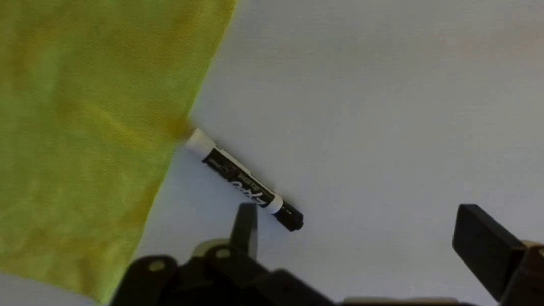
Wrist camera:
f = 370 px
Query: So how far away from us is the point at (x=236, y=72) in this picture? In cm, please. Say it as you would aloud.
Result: twenty-seven centimetres
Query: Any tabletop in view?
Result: yes
